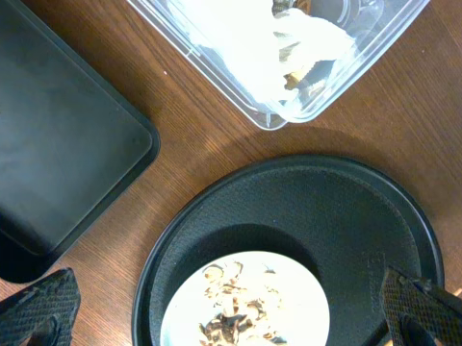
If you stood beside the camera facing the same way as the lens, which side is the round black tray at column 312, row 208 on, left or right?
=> Right
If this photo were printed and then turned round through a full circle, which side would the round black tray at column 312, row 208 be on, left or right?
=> Right
